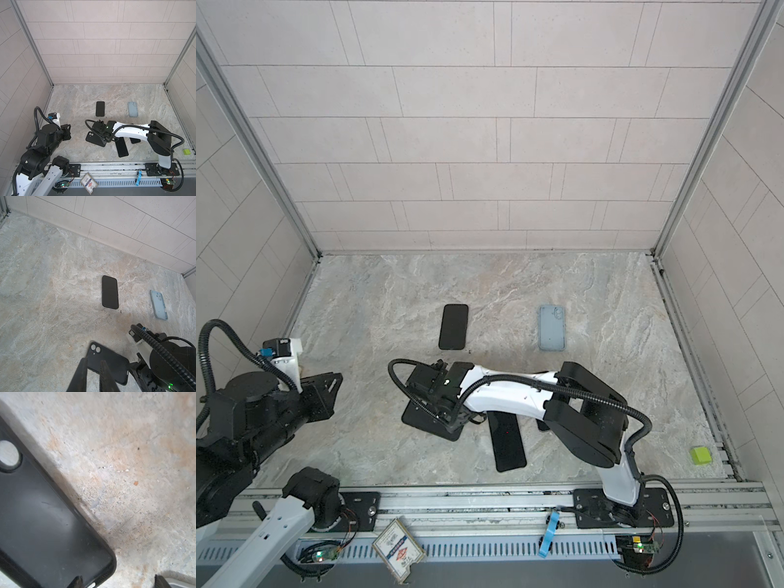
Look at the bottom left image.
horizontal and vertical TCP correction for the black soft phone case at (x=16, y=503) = Left 3.0 inches and up 1.8 inches
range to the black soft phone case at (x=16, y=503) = 4.0 inches
